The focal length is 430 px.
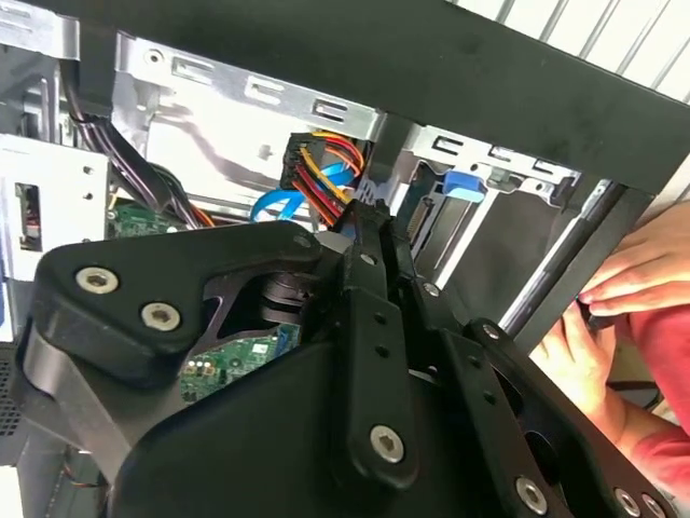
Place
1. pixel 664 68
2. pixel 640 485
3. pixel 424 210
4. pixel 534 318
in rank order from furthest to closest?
pixel 664 68
pixel 534 318
pixel 424 210
pixel 640 485

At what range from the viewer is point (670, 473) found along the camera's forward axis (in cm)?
57.8

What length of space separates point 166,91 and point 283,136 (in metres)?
0.084

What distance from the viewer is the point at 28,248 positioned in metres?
0.159

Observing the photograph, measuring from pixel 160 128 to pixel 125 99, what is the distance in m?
0.072

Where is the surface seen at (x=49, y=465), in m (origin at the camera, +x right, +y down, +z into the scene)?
(-0.220, 0.156, 0.317)

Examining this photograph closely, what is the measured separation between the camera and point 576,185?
0.602ft

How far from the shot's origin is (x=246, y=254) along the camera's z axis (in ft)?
0.314

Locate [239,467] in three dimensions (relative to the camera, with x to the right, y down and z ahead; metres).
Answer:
(-0.014, 0.029, 0.058)

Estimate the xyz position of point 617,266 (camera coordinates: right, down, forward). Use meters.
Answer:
(0.263, 0.009, 0.406)

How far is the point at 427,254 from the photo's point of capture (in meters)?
0.210

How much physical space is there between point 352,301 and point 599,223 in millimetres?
154

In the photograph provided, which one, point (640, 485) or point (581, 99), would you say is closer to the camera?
point (640, 485)

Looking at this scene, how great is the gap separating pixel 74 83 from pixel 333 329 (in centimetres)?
12.5

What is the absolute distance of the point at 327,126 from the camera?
148 millimetres

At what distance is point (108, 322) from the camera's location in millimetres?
64

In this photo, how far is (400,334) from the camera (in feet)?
0.295

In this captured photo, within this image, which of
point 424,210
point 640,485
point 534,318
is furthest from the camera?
point 534,318

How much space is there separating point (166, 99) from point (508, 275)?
0.814 feet

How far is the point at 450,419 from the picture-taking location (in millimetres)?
83

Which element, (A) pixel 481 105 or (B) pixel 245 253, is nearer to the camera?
(B) pixel 245 253

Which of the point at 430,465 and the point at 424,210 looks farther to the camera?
the point at 424,210

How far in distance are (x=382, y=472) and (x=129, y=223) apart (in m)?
0.315
